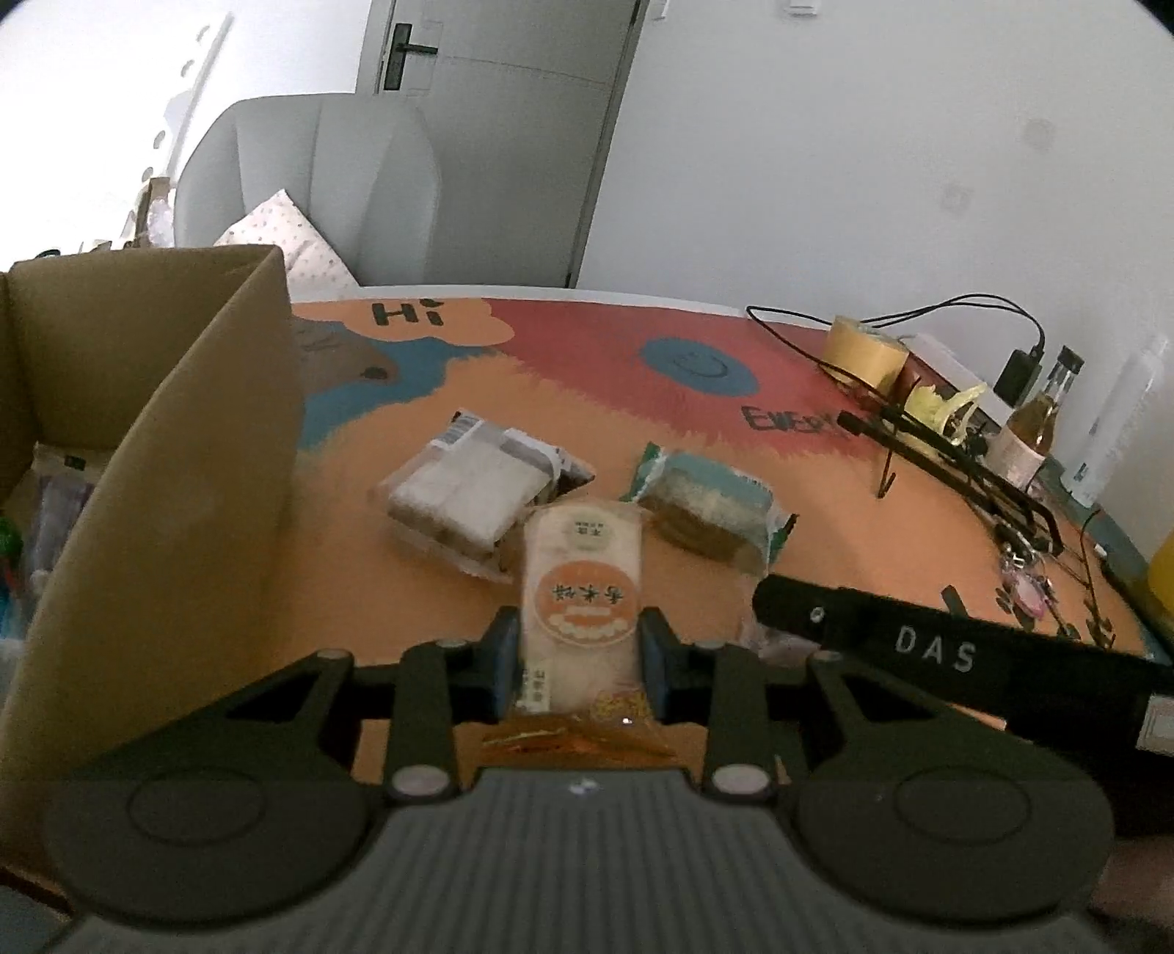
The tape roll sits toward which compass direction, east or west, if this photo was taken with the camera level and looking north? east
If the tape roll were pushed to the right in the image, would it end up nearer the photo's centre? no
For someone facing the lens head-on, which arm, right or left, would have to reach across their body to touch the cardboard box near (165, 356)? left
